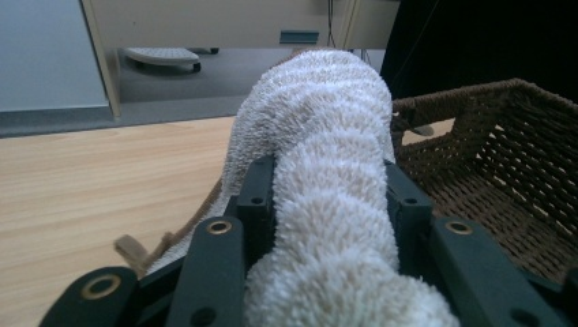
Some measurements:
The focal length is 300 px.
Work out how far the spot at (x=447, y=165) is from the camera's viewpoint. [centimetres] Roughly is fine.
35 cm
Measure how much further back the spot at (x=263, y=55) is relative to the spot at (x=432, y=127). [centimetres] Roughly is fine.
175 cm
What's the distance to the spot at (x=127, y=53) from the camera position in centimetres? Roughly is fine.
172 cm
